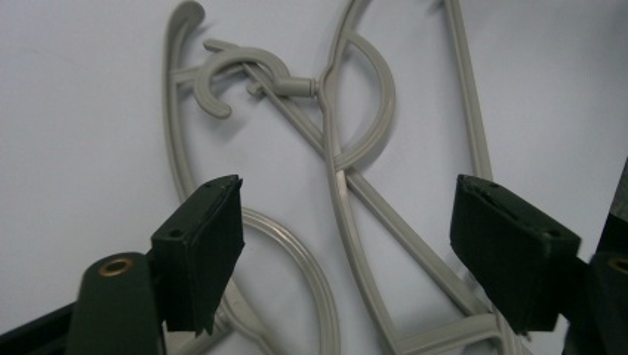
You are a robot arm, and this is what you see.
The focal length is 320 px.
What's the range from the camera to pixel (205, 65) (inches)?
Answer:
It's about 8.7 in away.
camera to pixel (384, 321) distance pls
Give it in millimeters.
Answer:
Maybe 157 mm.
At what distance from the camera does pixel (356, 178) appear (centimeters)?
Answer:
Maybe 19.6 cm.
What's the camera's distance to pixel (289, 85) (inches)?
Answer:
Close to 8.4 in.
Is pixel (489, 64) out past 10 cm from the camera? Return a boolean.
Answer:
true
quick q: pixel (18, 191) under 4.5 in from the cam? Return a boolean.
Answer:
false
